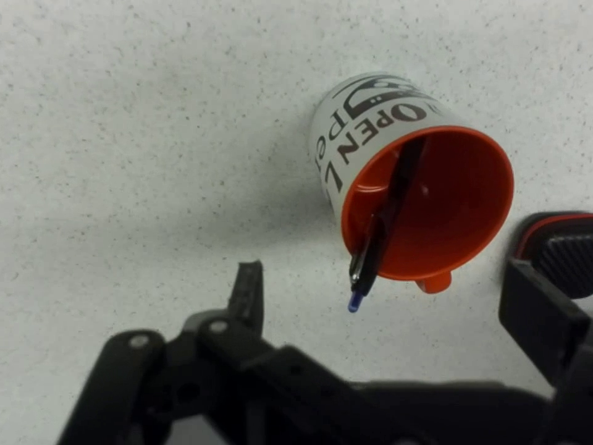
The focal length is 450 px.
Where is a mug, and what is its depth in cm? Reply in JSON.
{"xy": [374, 115], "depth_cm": 21.9}
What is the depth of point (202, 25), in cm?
24.7
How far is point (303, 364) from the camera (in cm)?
9.4
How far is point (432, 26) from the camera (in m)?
0.264
